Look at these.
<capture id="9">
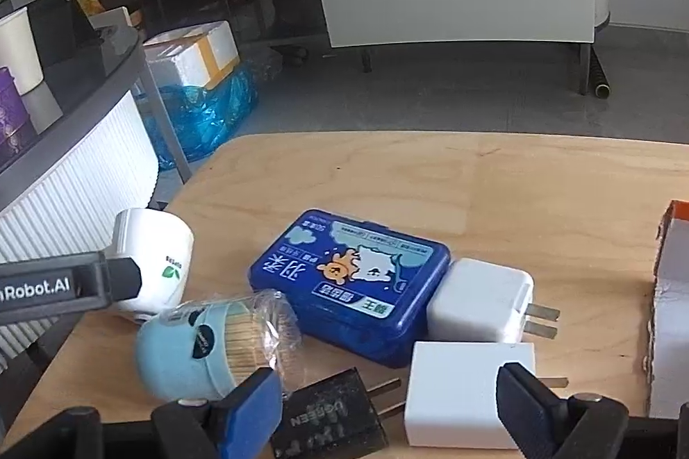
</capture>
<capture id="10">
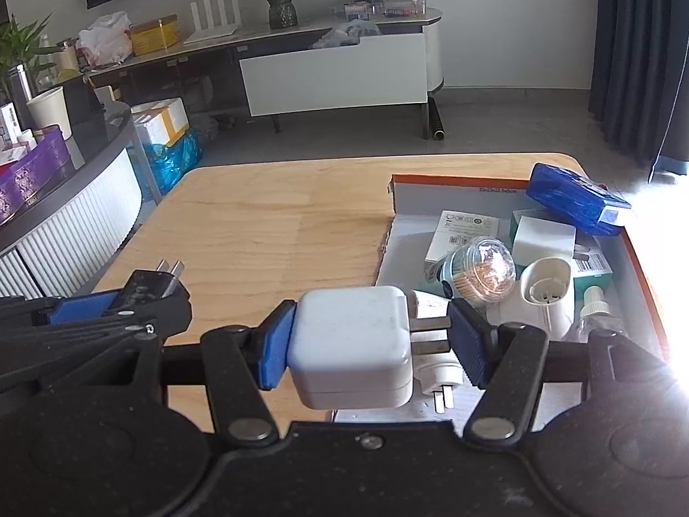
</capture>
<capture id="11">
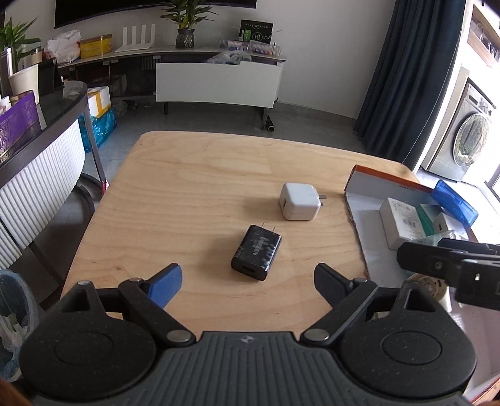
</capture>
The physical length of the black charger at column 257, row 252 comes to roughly 4 centimetres.
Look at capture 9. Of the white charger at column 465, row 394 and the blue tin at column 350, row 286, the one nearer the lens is the white charger.
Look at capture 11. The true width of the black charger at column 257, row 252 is 3 centimetres.
